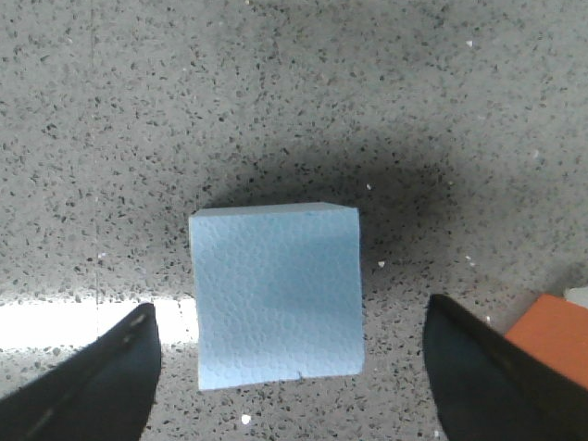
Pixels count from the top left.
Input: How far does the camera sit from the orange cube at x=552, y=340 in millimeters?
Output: 209 mm
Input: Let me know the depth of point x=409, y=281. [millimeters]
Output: 229 mm
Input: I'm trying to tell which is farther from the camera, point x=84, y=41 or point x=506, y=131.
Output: point x=506, y=131
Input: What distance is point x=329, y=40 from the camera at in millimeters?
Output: 218 mm
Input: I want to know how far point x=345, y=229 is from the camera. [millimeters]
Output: 162 mm
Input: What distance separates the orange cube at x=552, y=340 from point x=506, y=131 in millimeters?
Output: 102 mm
